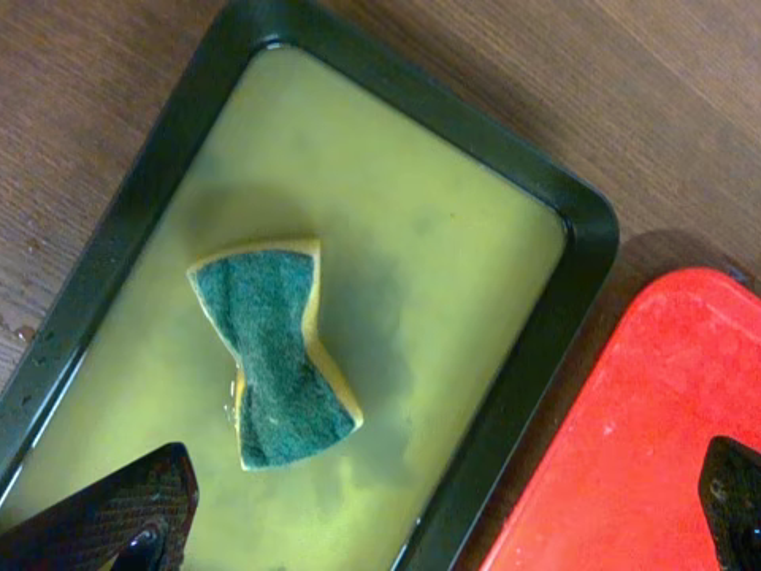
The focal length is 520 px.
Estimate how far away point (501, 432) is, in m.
0.239
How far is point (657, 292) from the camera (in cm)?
28.2
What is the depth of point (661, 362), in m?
0.292
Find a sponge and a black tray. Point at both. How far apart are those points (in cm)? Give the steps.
Sponge: at (254, 283), depth ≈ 20.8 cm
Black tray: at (254, 26), depth ≈ 21.4 cm
Gap in the image plane ≈ 10.8 cm
Depth gap = 21.4 - 20.8 = 0.6 cm
Distance = sqrt(gap in the image plane^2 + depth gap^2) = sqrt(10.8^2 + 0.6^2) = 10.8 cm
